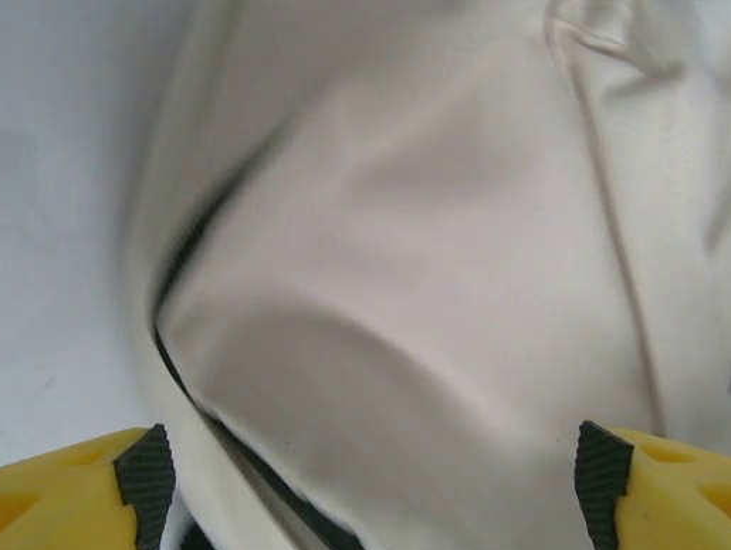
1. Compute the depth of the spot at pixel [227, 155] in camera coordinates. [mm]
179
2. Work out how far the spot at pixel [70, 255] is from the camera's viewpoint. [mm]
164
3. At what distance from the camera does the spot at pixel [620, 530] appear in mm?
81
